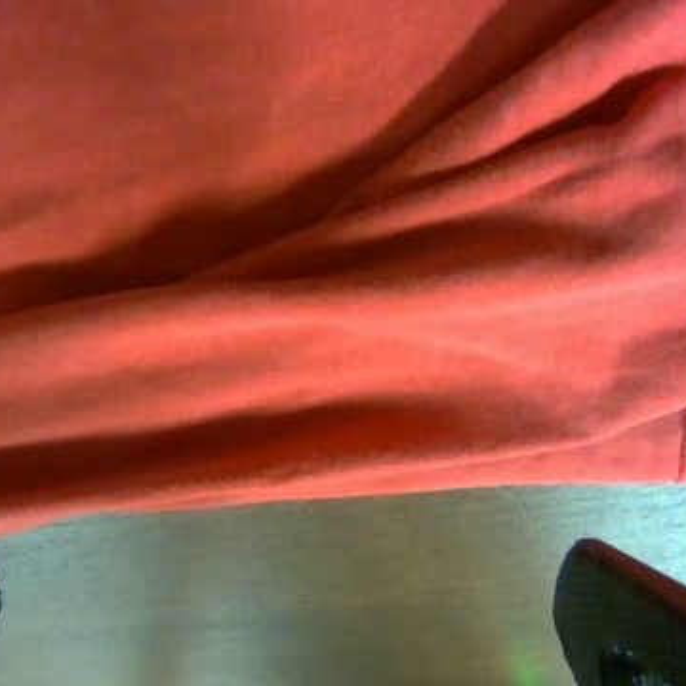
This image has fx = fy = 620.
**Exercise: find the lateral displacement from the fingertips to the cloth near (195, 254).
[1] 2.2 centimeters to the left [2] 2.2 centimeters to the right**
1

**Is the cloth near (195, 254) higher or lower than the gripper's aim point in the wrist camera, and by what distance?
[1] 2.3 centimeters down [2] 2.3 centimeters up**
2

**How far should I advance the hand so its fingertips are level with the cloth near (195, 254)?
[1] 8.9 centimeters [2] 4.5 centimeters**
1

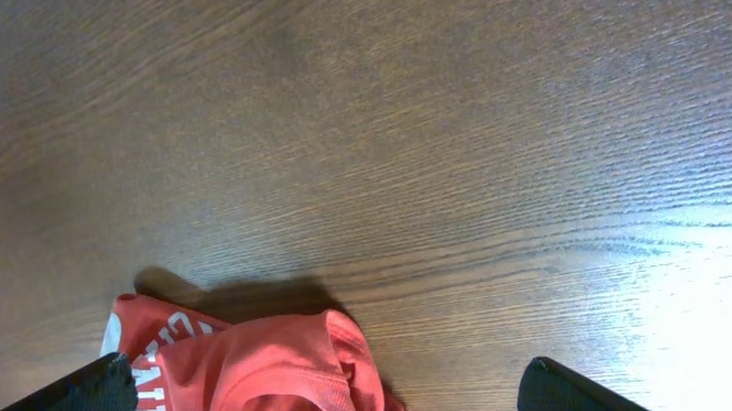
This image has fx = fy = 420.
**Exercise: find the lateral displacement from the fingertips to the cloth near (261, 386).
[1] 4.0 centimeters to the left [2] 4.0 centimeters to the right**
1

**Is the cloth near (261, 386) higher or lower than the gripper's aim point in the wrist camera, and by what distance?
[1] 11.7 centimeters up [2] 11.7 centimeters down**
2

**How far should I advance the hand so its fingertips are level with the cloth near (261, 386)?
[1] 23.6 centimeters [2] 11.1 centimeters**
2

